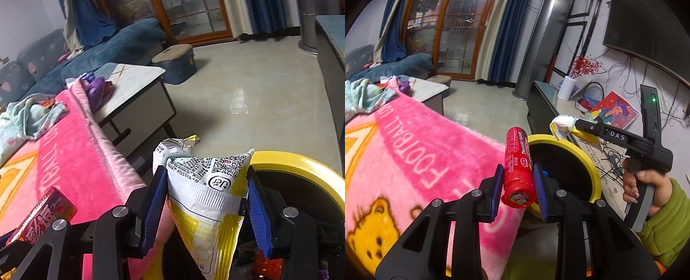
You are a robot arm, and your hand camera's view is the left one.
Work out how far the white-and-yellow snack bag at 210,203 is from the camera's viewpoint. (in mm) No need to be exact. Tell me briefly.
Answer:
The white-and-yellow snack bag at 210,203 appears at a camera distance of 102 millimeters.
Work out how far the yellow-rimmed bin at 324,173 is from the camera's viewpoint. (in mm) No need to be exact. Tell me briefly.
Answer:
The yellow-rimmed bin at 324,173 appears at a camera distance of 211 millimeters.
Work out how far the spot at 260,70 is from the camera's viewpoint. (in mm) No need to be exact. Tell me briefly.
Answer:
The spot at 260,70 appears at a camera distance of 1379 millimeters.
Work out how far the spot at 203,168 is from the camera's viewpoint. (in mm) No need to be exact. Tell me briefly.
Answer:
The spot at 203,168 appears at a camera distance of 112 millimeters.
